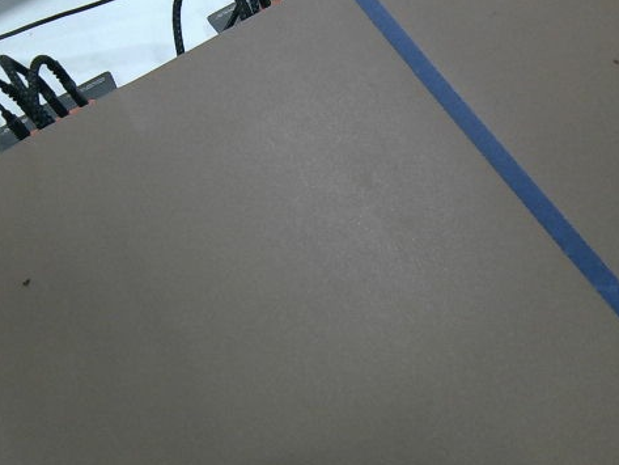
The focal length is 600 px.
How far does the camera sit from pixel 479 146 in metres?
0.278

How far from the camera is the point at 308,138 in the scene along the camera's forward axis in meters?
0.296

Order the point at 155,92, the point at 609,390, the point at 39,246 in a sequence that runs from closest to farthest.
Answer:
the point at 609,390 → the point at 39,246 → the point at 155,92

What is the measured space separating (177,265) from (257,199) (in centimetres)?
4.7

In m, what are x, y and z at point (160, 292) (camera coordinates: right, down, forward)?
(-0.067, 0.027, 0.273)

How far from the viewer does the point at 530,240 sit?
0.254 meters

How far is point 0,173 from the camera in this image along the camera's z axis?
1.040 feet

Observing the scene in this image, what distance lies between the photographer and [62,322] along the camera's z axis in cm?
27.4

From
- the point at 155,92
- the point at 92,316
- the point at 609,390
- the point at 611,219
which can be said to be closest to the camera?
the point at 609,390

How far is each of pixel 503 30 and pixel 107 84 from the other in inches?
11.19

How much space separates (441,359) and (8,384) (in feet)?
0.610

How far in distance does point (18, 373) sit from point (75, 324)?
3.1cm

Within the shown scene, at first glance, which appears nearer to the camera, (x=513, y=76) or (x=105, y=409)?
(x=105, y=409)

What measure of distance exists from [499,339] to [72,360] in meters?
0.181

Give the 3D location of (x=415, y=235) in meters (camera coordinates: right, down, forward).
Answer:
(0.047, 0.001, 0.264)

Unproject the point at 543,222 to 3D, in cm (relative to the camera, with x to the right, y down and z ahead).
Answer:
(10.1, -0.5, 25.7)

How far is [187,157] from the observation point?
0.302m

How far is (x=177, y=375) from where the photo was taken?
0.254 m

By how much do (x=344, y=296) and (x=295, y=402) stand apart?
0.049 meters

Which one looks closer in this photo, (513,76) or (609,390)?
(609,390)

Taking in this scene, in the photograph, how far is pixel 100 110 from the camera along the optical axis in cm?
32.4

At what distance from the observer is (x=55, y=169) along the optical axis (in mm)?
312

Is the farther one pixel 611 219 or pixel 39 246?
pixel 39 246
